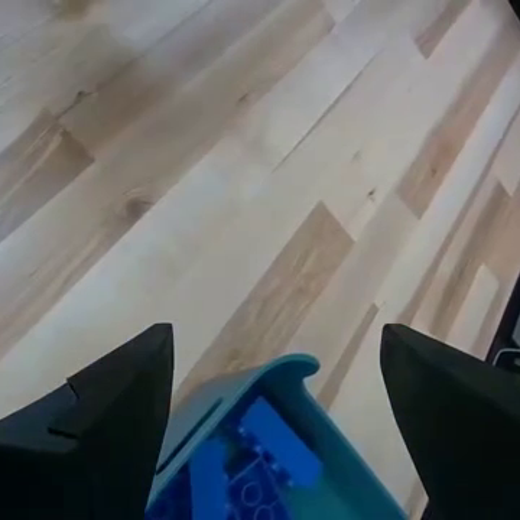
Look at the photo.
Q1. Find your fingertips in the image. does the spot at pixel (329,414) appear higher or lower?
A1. The spot at pixel (329,414) is lower in the image.

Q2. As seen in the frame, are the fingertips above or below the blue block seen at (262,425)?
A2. In the frame, the fingertips are above the blue block seen at (262,425).

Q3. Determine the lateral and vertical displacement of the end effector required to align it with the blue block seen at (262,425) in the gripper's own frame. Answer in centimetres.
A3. It's 0.8 cm to the right and 12.4 cm down.

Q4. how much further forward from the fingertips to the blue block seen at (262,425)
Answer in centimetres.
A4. Roughly 12.5 cm ahead of the tips.

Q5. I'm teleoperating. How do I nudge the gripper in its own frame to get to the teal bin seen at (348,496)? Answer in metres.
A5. In the end effector's own frame, reaching the teal bin seen at (348,496) takes a move of 0.069 m to the right, 0.196 m down and 0.143 m forward.

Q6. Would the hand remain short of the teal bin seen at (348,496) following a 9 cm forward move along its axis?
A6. yes

